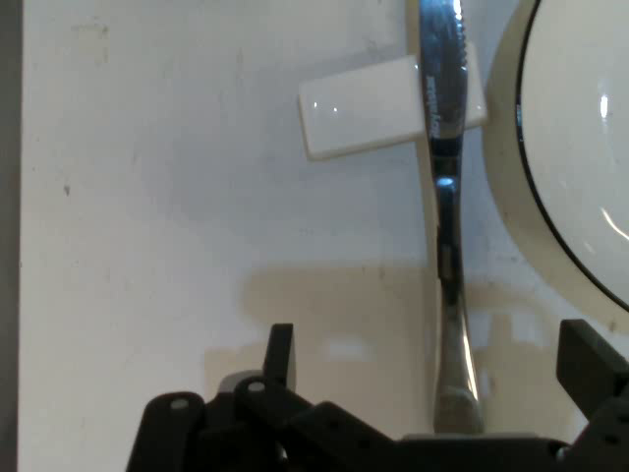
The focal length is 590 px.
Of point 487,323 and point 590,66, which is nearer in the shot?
point 590,66

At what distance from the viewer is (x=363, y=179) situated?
0.266 metres

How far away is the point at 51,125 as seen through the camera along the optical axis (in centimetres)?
29.6

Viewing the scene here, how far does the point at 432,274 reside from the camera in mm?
262

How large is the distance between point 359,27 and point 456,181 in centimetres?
8.0

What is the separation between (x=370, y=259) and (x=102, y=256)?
132mm

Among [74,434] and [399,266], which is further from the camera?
[74,434]

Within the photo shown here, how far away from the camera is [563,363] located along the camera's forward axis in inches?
6.51

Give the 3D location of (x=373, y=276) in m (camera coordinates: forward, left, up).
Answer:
(0.267, -0.026, -0.019)

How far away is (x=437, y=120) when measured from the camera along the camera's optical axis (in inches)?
9.54

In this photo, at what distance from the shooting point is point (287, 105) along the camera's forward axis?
0.271 metres

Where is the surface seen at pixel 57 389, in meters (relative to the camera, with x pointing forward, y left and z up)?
(0.304, 0.131, -0.078)

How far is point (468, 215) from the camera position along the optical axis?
257mm

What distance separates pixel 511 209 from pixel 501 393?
7.9 cm

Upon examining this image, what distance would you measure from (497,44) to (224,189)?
13.5 cm

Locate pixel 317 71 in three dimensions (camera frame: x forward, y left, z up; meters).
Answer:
(0.267, -0.001, 0.074)

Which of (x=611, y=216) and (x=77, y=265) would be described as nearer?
(x=611, y=216)

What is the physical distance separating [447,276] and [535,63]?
0.301 feet

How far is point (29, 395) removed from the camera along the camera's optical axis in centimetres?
30.8

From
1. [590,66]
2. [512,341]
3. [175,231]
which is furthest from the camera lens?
[175,231]

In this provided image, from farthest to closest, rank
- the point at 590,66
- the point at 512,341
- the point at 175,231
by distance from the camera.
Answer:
the point at 175,231 → the point at 512,341 → the point at 590,66

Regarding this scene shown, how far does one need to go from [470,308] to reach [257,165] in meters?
0.115

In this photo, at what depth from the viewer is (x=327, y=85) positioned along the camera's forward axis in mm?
251
